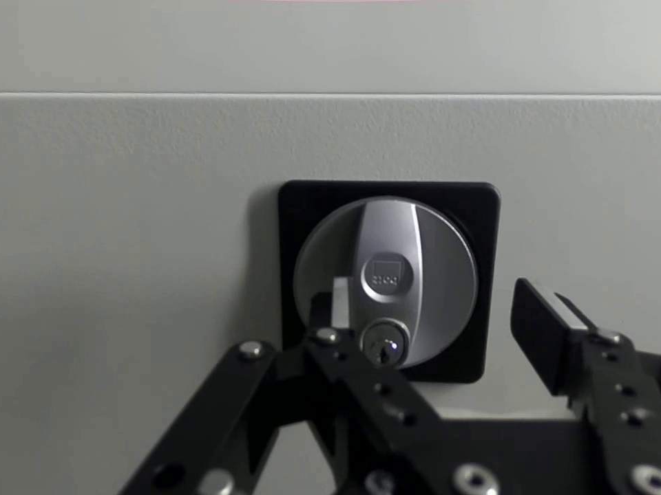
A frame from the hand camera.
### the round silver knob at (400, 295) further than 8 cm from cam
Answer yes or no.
yes

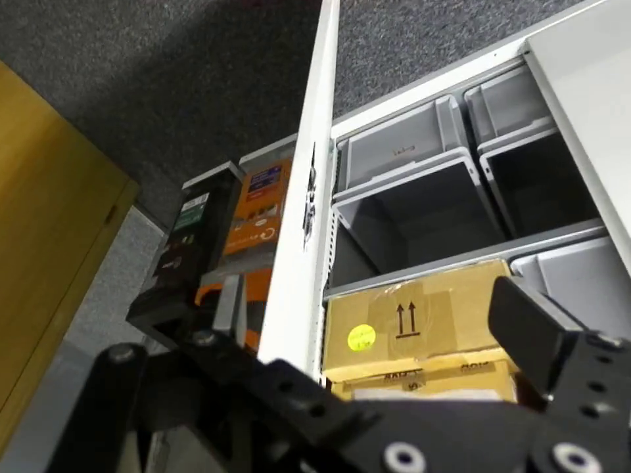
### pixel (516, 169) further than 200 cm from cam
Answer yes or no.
no

